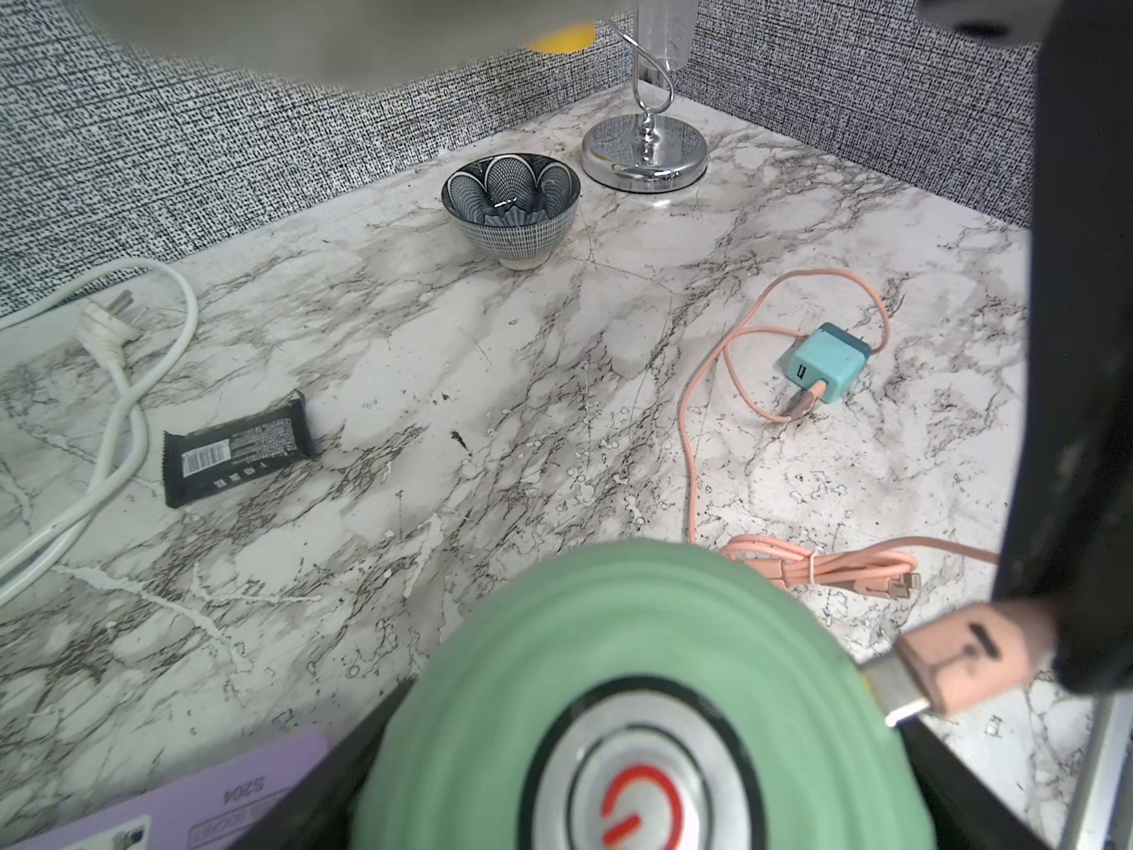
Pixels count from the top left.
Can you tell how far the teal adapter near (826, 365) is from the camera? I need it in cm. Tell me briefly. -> 32.4cm from the camera.
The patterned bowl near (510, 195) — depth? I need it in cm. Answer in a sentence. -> I'd say 43.0cm.
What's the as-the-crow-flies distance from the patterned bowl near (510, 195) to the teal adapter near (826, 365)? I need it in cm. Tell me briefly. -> 30.8cm or so.
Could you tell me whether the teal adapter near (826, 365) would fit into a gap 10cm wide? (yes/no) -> Yes
